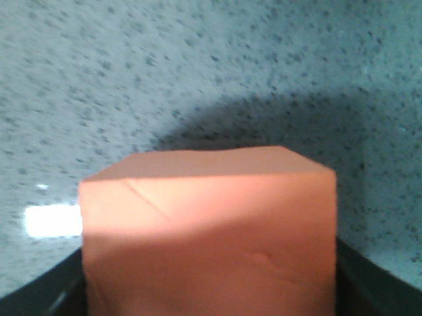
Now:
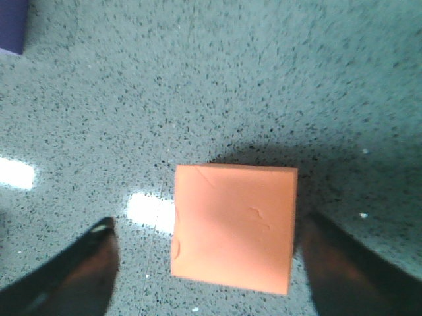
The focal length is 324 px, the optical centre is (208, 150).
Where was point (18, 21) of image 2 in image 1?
out of view
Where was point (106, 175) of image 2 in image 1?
out of view
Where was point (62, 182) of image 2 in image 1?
out of view
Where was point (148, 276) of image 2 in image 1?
out of view
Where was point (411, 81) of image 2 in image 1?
out of view
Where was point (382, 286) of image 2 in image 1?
on the gripper
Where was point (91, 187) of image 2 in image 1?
out of view
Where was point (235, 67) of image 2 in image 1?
out of view
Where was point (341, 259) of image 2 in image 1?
on the gripper
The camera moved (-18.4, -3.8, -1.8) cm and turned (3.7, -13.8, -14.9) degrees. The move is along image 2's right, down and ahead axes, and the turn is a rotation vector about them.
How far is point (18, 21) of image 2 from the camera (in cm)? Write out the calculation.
Same point in image 1: out of view, so can't triangulate
Estimated depth ≈ 26.5 cm
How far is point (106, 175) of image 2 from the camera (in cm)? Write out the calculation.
Same point in image 1: out of view, so can't triangulate
Estimated depth ≈ 25.2 cm
